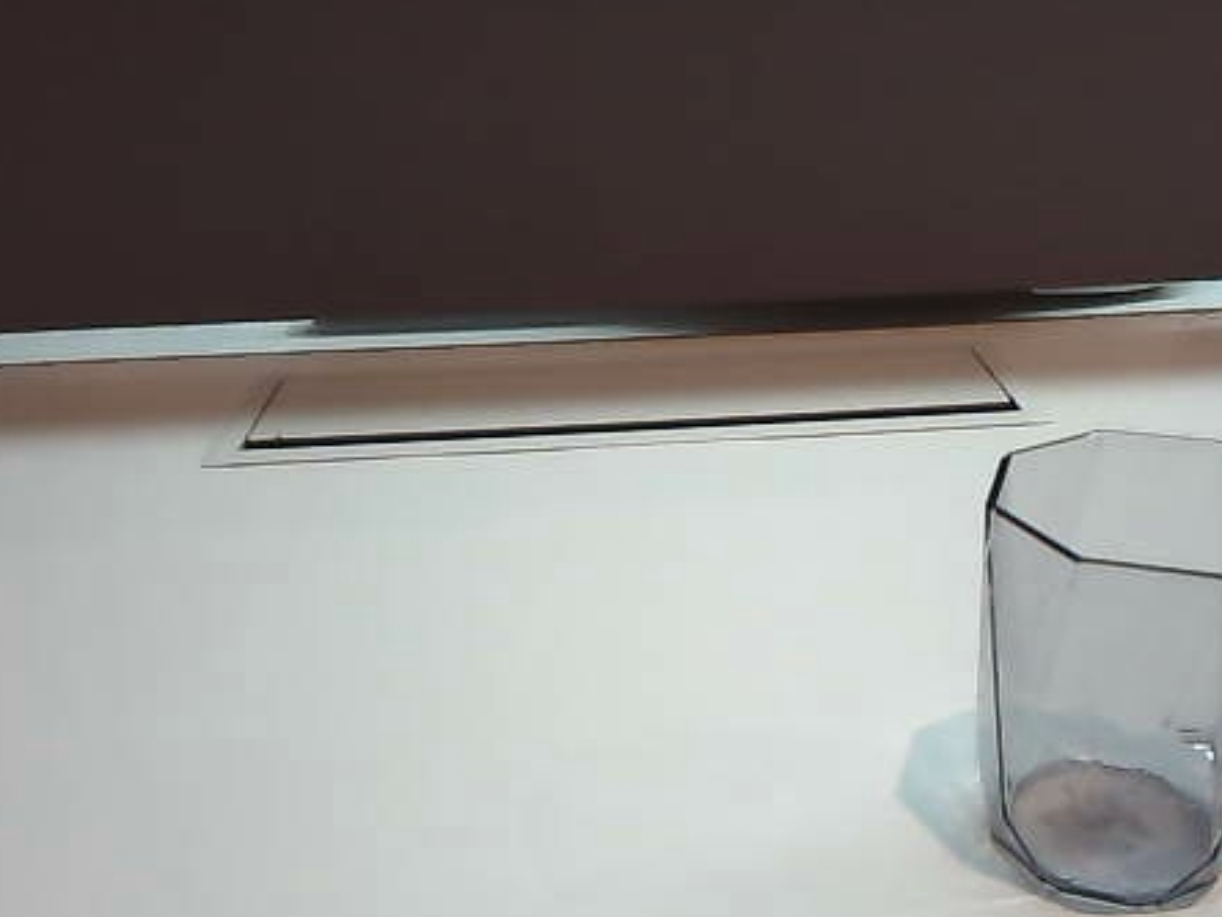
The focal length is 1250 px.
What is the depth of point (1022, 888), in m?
0.33
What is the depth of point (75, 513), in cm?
54.3
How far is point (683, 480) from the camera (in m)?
0.56
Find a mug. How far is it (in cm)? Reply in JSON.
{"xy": [1198, 604], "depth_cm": 26.9}
